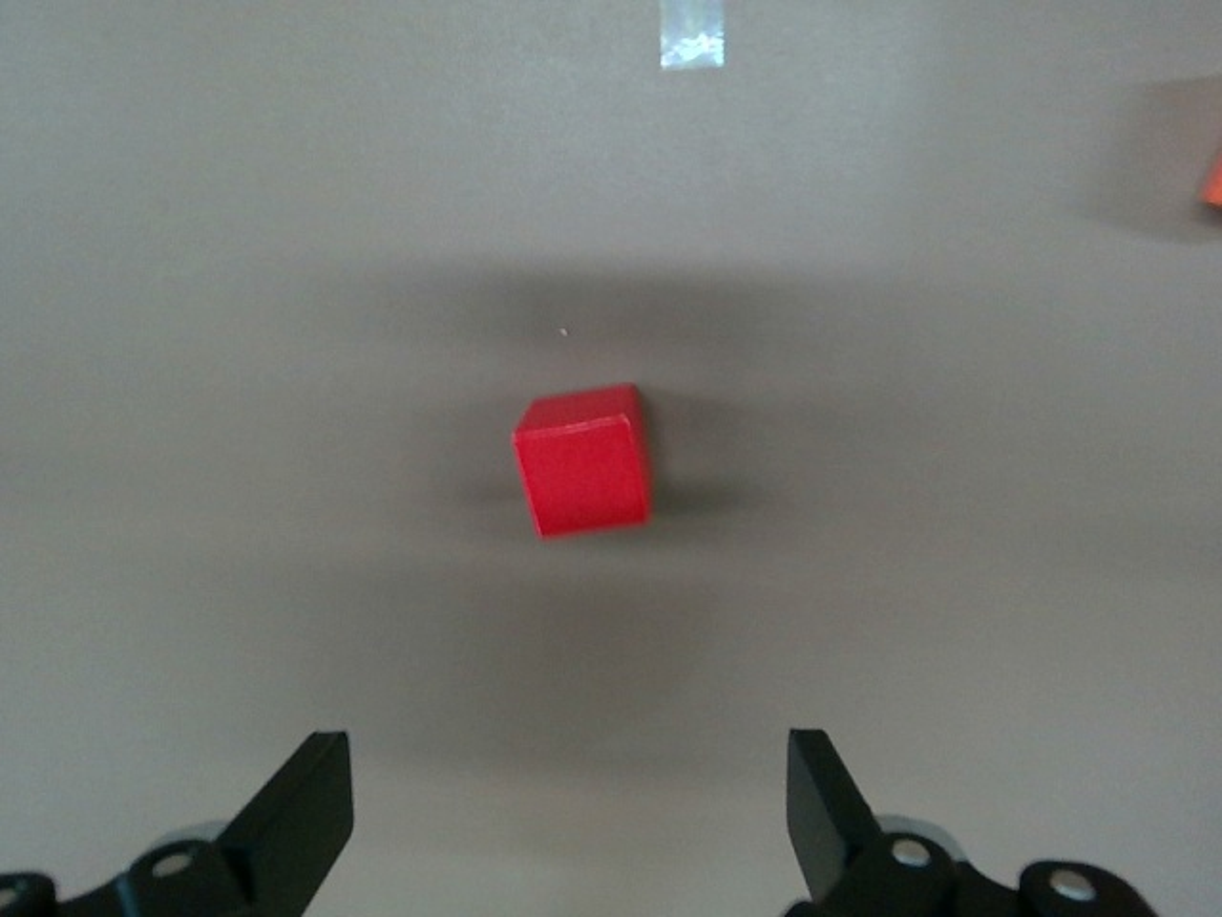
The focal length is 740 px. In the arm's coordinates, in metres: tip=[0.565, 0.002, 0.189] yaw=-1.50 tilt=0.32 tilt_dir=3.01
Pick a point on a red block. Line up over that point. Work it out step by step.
Red block: at (579, 444)
Going straight down, the gripper lands at: (613, 477)
Offset right in the picture ≈ -0.014 m
Offset up in the picture ≈ 0.014 m
Picture right, in the arm's axes = (cos(yaw), sin(yaw)) = (cos(-1.50), sin(-1.50)) = (0.071, -0.997)
Picture up, in the arm's axes = (-sin(yaw), cos(yaw)) = (0.997, 0.071)
Move = offset right * picture right + offset up * picture up = -0.014 * (0.071, -0.997) + 0.014 * (0.997, 0.071) = (0.013, 0.015) m
Target = tip + move = (0.565, 0.002) + (0.013, 0.015) = (0.578, 0.017) m
Distance to move = sqrt(0.013^2 + 0.015^2) = 0.01985 m
Lined up before moving (within 0.02 m)? 0.01985 < 0.02, so yes
